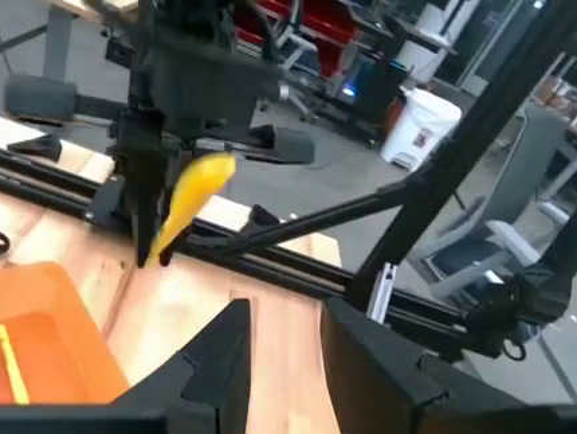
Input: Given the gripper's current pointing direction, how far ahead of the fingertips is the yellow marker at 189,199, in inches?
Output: 6.4 in
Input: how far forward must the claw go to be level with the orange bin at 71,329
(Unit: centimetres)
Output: 30.6 cm
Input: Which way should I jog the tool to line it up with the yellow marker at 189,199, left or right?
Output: left
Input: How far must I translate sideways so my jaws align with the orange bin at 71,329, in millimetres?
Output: left by 200 mm
